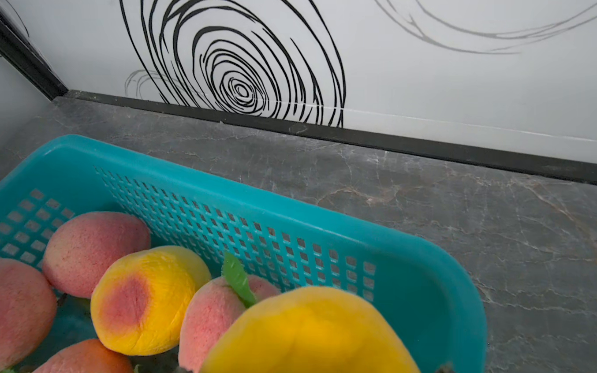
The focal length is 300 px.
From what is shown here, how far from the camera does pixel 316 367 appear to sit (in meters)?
0.083

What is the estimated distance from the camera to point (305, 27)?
301mm

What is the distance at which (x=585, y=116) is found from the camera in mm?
243

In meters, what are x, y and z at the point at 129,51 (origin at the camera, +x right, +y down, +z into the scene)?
(-0.247, -0.185, 0.446)

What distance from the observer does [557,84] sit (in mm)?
237

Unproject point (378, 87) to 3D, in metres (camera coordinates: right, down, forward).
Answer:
(0.087, -0.100, 0.315)

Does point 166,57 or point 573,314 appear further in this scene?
point 166,57

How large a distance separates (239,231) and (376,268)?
101mm

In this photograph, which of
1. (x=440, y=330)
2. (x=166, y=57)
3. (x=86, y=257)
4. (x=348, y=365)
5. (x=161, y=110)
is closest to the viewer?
(x=348, y=365)

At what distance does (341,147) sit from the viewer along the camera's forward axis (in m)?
0.326

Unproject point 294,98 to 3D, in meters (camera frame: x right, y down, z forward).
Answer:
(-0.005, -0.105, 0.377)

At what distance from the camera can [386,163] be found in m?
0.300

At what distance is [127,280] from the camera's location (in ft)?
0.673

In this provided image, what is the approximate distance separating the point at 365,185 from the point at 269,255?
12.8 cm

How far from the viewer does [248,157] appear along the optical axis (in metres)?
0.352

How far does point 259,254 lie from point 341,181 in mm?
123

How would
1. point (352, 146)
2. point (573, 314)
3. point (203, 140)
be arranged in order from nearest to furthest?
1. point (573, 314)
2. point (352, 146)
3. point (203, 140)

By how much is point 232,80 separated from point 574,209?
0.387m

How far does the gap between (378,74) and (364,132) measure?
71 millimetres

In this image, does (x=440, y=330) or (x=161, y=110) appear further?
(x=161, y=110)

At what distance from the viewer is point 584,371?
179mm

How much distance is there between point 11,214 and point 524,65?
0.440 meters
